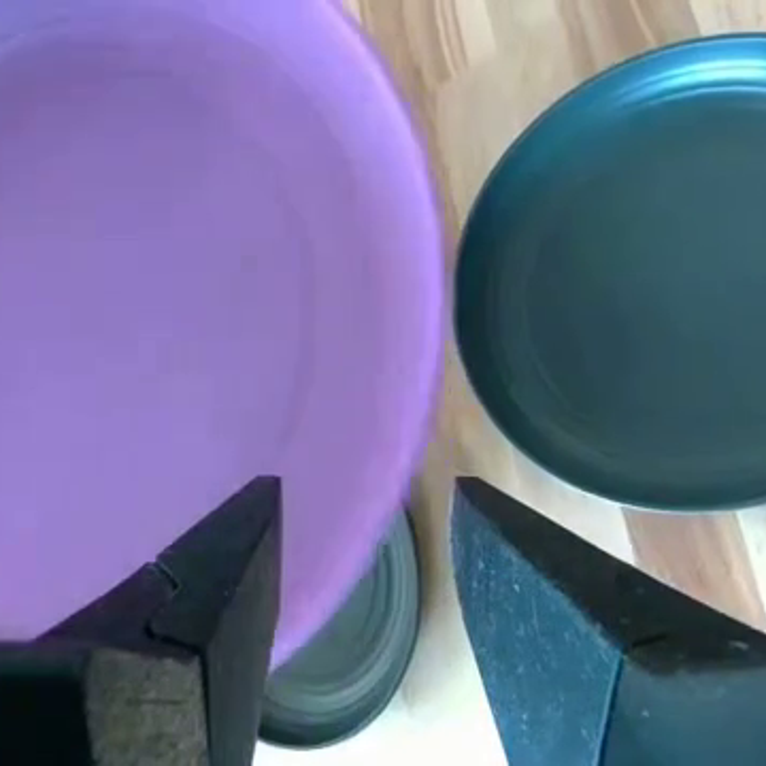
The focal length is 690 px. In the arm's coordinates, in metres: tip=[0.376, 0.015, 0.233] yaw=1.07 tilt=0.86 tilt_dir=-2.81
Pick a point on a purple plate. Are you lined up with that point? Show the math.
Purple plate: pixel (64, 286)
Spot straight below the gripper: (699, 514)
Error right in the image ~ -0.099 m
Error up in the image ~ 0.060 m
Image right, in the arm's axes = (cos(yaw), sin(yaw)) = (cos(1.07), sin(1.07)) = (0.480, 0.877)
Image up, in the arm's axes = (-sin(yaw), cos(yaw)) = (-0.877, 0.480)
Move = error right * image right + error up * image up = -0.099 * (0.480, 0.877) + 0.060 * (-0.877, 0.480) = (-0.100, -0.058) m
Target = tip + move = (0.376, 0.015) + (-0.100, -0.058) = (0.276, -0.043) m
Distance to move = sqrt((-0.100)**2 + (-0.058)**2) = 0.116 m
Lined up (within 0.02 m)? 0.116 >= 0.02, so no
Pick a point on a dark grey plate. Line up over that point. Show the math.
Dark grey plate: pixel (722, 279)
Spot straight below the gripper: (699, 514)
Error right in the image ~ 0.015 m
Error up in the image ~ 0.098 m
Image right, in the arm's axes = (cos(yaw), sin(yaw)) = (cos(1.07), sin(1.07)) = (0.480, 0.877)
Image up, in the arm's axes = (-sin(yaw), cos(yaw)) = (-0.877, 0.480)
Move = error right * image right + error up * image up = 0.015 * (0.480, 0.877) + 0.098 * (-0.877, 0.480) = (-0.079, 0.060) m
Target = tip + move = (0.376, 0.015) + (-0.079, 0.060) = (0.297, 0.075) m
Distance to move = sqrt((-0.079)**2 + 0.060**2) = 0.099 m
Already lined up (within 0.02 m)? 0.099 >= 0.02, so no
